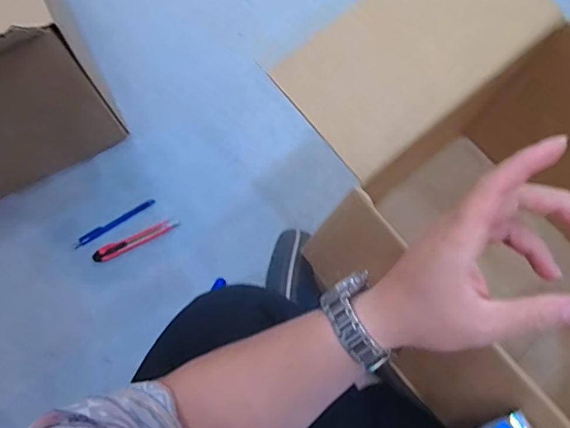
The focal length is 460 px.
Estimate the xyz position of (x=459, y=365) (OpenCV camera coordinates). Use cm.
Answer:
(17.1, 14.9, 46.3)

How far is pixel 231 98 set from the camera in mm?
756

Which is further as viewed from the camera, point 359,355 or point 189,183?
point 189,183

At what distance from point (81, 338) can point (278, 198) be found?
1.193ft

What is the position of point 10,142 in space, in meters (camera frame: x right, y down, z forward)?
(-0.351, -0.092, 0.576)

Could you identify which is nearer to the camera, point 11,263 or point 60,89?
point 60,89

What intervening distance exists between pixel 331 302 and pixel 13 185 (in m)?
0.58

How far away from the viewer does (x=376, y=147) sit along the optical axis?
17.25 inches

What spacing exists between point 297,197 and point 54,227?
0.38 metres

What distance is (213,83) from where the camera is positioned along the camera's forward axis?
0.76m

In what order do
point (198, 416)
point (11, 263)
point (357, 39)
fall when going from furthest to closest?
point (11, 263), point (357, 39), point (198, 416)

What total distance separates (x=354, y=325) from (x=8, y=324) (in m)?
0.60

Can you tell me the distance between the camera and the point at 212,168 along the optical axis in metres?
0.73

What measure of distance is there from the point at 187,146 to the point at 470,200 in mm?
552

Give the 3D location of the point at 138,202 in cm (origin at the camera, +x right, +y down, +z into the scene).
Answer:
(-23.0, -1.8, 71.5)

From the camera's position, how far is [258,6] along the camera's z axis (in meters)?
0.82

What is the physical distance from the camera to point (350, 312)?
0.32 meters

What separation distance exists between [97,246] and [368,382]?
1.453 feet

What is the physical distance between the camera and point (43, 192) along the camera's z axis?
70.6cm

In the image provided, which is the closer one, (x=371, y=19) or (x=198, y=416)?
(x=198, y=416)

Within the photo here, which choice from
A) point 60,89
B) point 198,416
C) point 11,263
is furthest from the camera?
point 11,263

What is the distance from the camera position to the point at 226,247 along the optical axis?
0.70 meters

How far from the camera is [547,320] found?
26.7cm
